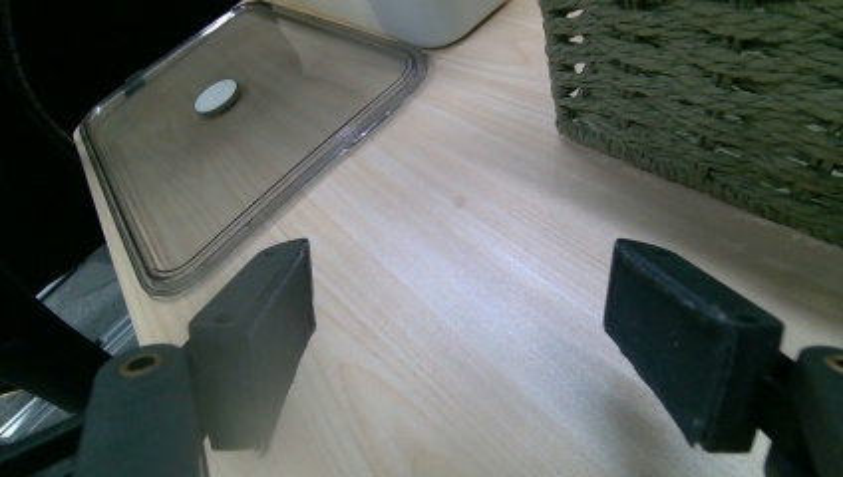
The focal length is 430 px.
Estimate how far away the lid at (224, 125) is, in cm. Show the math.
True size ≈ 20.4 cm
Edges: (115, 219), (342, 26)
Apparent size = sqrt((342 - 115)^2 + (219 - 26)^2) = 298 px
Depth = focal length * true size / apparent size = 430 * 20.4 / 298 = 29.4 cm
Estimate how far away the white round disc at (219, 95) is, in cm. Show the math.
True size ≈ 3.5 cm
Edges: (197, 112), (235, 84)
Apparent size = sqrt((235 - 197)^2 + (112 - 84)^2) = 47 px
Depth = focal length * true size / apparent size = 430 * 3.5 / 47 = 32.0 cm
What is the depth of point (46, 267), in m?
1.299
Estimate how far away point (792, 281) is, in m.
0.123
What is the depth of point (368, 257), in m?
0.186
